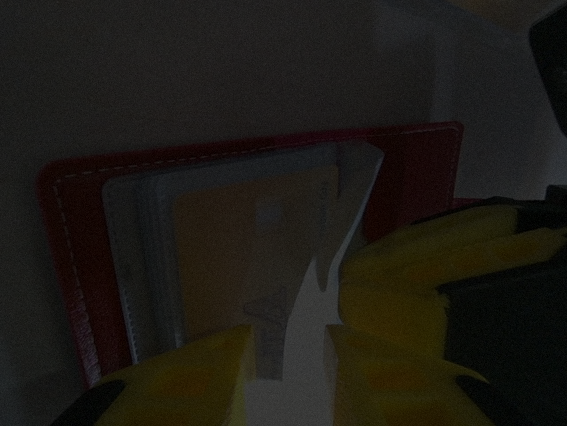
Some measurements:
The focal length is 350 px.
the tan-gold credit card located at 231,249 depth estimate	0.091 m
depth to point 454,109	0.163 m
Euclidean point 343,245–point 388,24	0.079 m
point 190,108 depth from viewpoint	0.085 m
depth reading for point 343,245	0.119 m
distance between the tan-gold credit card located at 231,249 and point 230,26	0.056 m
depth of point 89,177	0.072 m
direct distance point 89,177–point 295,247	0.058 m
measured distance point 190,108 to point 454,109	0.131 m
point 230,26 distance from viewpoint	0.086 m
